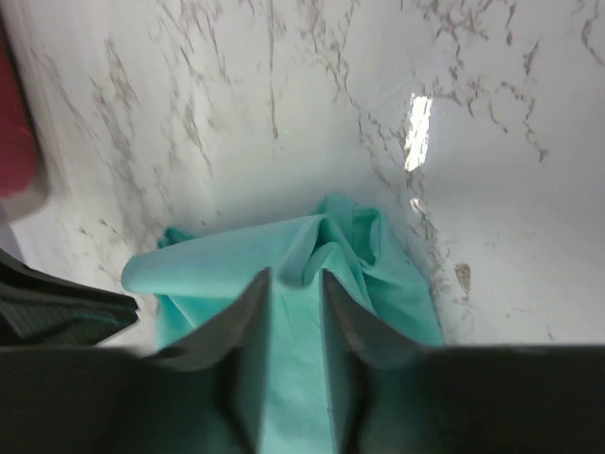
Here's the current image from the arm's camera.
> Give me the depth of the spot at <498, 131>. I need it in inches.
5.6 in.
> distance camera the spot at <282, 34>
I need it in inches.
7.2 in.
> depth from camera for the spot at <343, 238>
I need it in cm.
17.7 cm.
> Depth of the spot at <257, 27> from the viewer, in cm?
18.9 cm.
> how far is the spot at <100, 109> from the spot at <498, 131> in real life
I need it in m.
0.302 m.
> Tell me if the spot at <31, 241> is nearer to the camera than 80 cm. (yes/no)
Yes.
